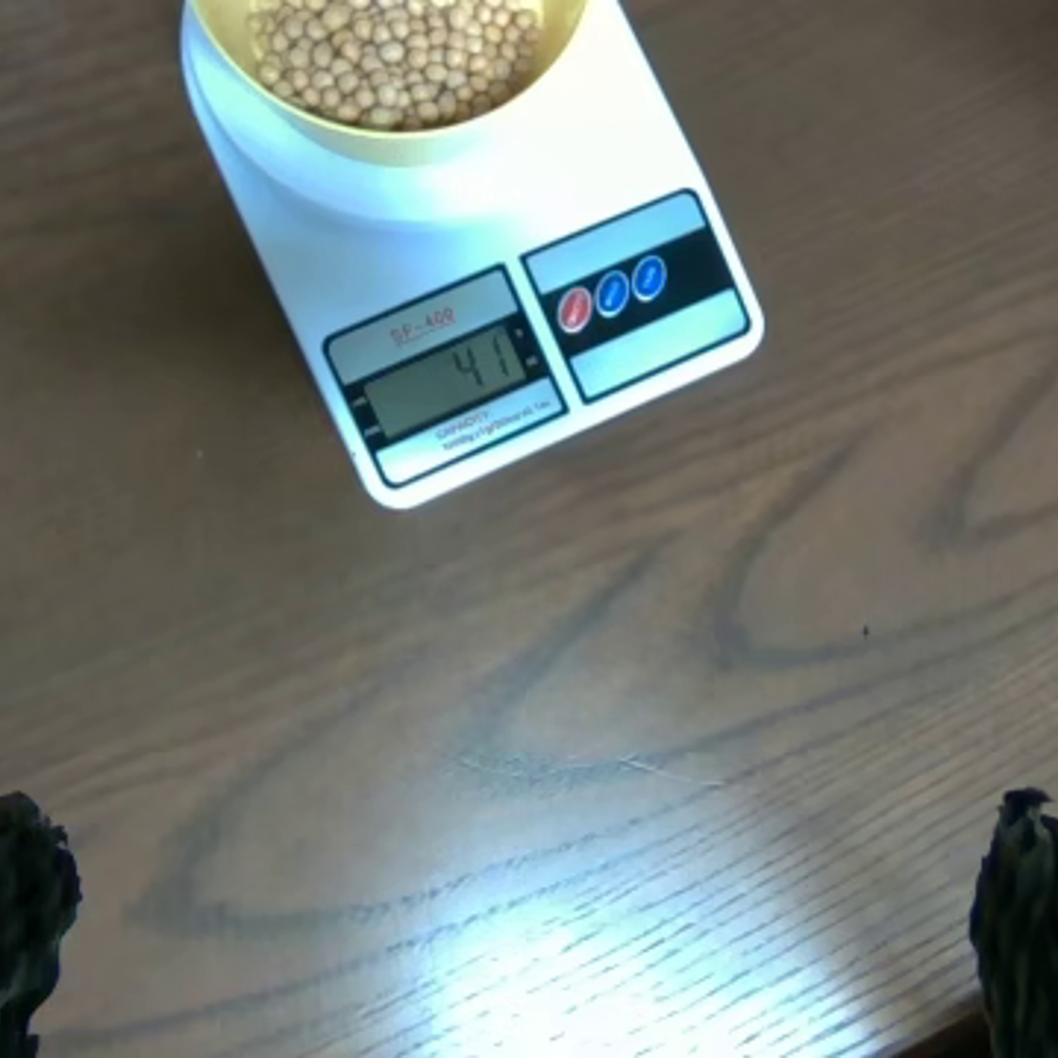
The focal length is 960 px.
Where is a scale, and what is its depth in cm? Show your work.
Position in the image: (292, 265)
Endpoints: (267, 270), (660, 92)
Span in the image = √((660 - 267)² + (270 - 92)²) = 431 px
Physical span ≈ 15.0 cm
Depth = focal length · physical span / span in the image = 960 · 15.0 / 431 = 33.4 cm
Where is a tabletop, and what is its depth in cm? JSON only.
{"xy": [765, 677], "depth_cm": 34.0}
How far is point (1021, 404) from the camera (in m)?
0.362
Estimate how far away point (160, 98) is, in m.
0.340
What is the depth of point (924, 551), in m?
0.352
